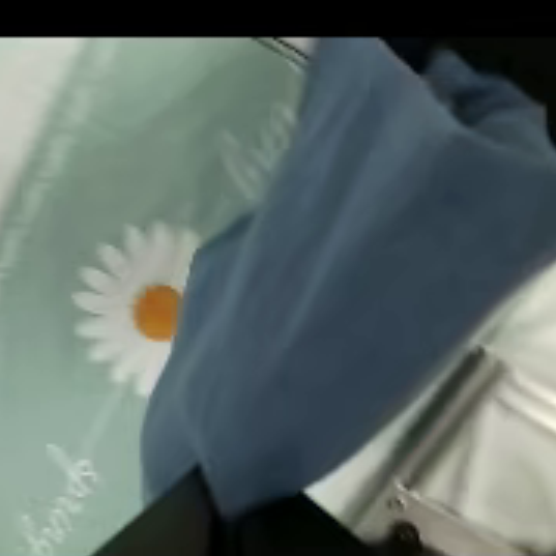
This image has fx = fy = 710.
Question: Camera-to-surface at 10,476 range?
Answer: Somewhere near 52.5 centimeters.

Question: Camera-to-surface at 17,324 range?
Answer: Somewhere near 51.3 centimeters.

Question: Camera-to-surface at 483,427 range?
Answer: Somewhere near 47.7 centimeters.

